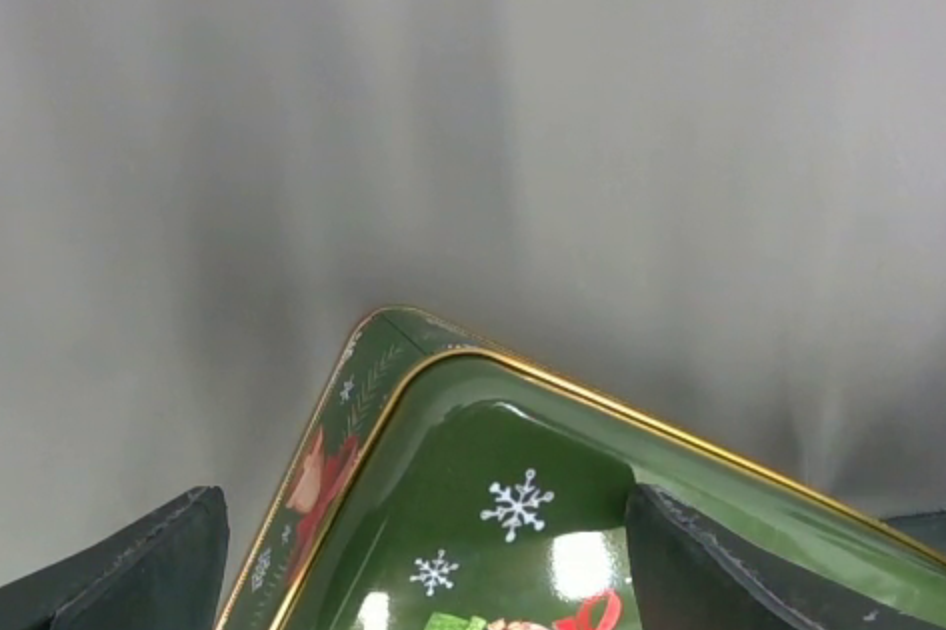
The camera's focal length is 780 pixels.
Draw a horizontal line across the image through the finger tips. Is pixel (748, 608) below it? Yes.
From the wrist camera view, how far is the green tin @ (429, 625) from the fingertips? Approximately 22 millimeters.
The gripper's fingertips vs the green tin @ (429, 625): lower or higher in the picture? Higher.
